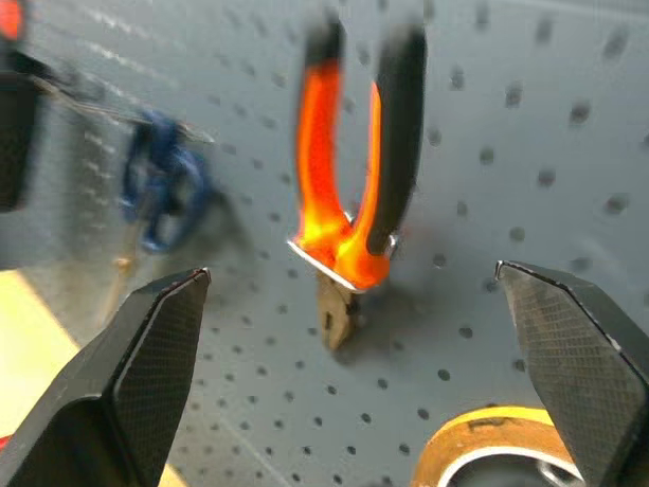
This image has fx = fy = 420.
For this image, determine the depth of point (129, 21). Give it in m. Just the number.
0.292
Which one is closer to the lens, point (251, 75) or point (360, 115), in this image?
point (360, 115)
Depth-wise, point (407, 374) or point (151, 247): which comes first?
point (407, 374)
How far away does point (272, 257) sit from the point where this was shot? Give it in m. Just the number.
0.239
